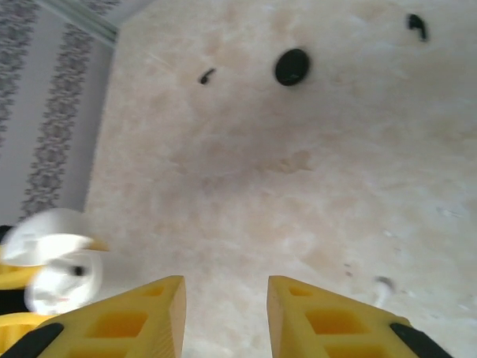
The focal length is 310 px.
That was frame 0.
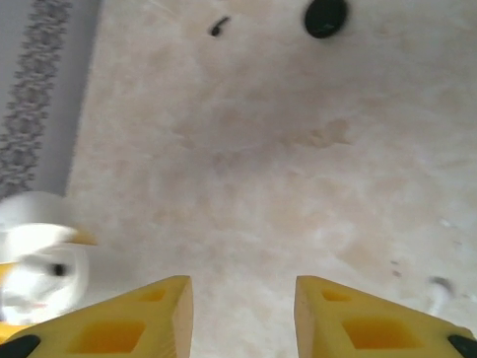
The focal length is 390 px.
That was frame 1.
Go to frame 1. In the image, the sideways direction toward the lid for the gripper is left.
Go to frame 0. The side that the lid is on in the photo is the left.
